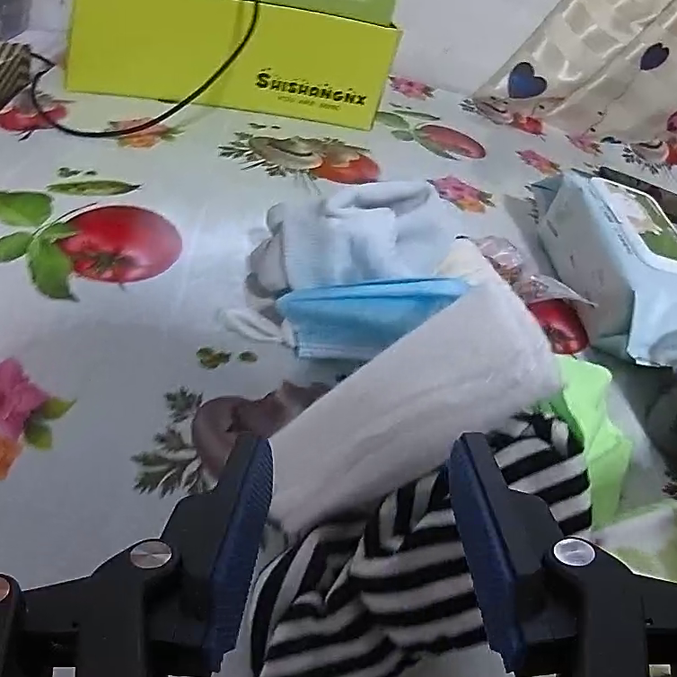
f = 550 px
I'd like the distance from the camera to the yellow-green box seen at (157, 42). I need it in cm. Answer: It's about 38.3 cm away.
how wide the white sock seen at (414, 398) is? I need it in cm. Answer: I'd estimate 3.8 cm.
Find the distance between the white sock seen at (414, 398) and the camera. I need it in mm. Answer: Around 153 mm.
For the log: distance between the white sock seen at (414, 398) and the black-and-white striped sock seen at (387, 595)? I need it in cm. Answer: It's about 5.5 cm.
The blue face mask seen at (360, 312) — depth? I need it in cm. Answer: Roughly 22.2 cm from the viewpoint.
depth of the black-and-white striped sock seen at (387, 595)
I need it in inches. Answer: The depth is 5.1 in.
